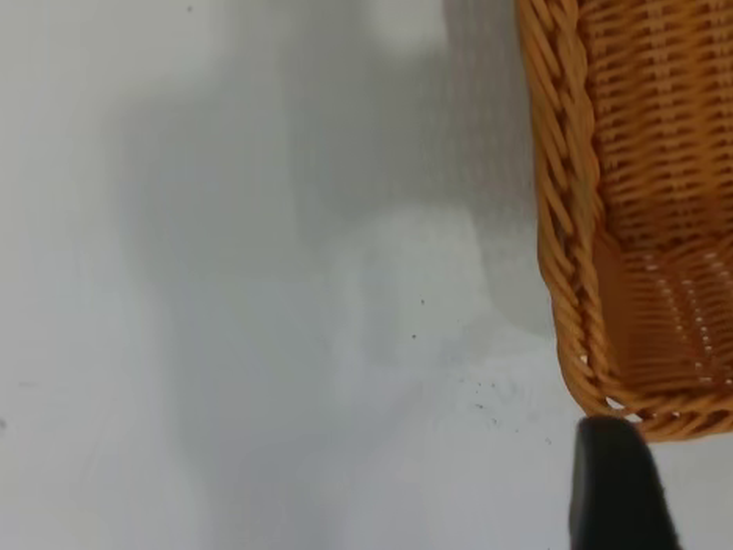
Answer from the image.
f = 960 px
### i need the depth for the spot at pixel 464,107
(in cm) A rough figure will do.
Roughly 37 centimetres.

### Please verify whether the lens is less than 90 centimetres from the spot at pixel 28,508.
yes

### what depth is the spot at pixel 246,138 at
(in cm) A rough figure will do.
It's 37 centimetres away.

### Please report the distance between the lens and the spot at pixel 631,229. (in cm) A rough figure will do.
Around 38 centimetres.

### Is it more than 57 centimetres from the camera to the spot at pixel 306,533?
no

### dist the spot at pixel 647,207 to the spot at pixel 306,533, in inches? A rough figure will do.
Around 8 inches.

